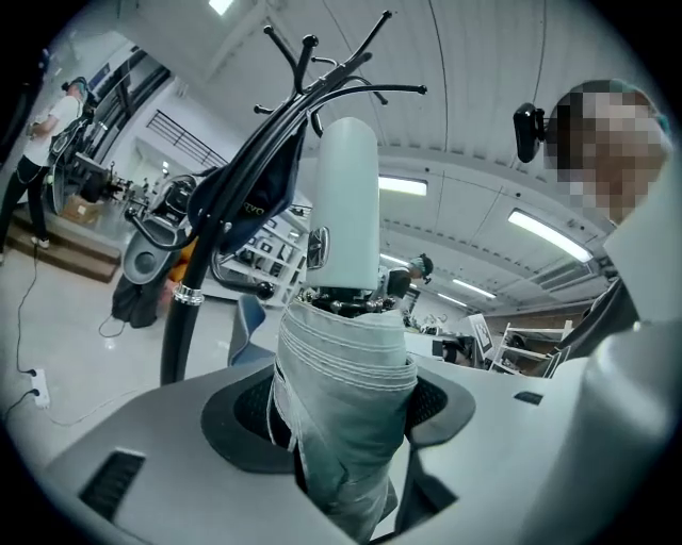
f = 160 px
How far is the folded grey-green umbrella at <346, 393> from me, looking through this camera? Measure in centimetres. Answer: That's 6.1 centimetres.
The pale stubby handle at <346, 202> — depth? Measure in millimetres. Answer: 84 millimetres.
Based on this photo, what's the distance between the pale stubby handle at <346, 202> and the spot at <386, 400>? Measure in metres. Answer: Roughly 0.102 metres.
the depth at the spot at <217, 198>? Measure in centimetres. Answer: I'd estimate 19.1 centimetres.
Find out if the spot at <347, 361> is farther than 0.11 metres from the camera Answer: Nope.
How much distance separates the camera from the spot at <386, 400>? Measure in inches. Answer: I'd say 2.4 inches.
